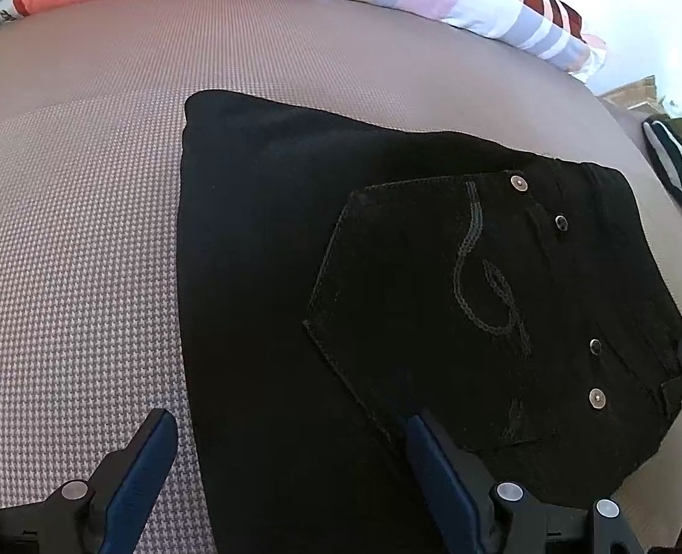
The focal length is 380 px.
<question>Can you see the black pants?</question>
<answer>Yes.</answer>
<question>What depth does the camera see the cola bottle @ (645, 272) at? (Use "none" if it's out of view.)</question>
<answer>none</answer>
